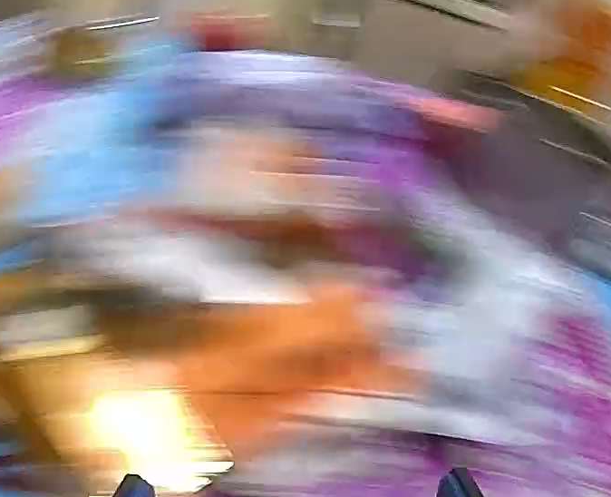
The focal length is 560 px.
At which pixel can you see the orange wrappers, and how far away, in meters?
[203, 359], 0.190 meters

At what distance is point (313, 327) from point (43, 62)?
0.385 meters

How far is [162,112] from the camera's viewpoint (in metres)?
0.367

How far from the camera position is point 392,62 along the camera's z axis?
1.562 meters

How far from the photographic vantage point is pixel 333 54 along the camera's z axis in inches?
61.16

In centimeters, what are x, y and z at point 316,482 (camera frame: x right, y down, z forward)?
(0.5, 8.8, 19.8)

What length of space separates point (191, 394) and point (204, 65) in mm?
286

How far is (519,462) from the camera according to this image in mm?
228

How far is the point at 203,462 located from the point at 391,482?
79mm

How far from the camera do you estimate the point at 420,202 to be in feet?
1.333

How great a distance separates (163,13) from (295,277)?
2930 mm

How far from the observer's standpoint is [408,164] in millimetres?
459

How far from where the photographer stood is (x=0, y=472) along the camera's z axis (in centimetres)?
16.5

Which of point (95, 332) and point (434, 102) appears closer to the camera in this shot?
point (95, 332)

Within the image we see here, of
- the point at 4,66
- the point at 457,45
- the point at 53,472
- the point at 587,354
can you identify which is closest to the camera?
the point at 53,472

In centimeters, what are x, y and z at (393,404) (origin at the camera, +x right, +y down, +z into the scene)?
(3.3, 5.6, 19.6)

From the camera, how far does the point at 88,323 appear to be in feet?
0.601

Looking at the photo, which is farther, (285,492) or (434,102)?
(434,102)
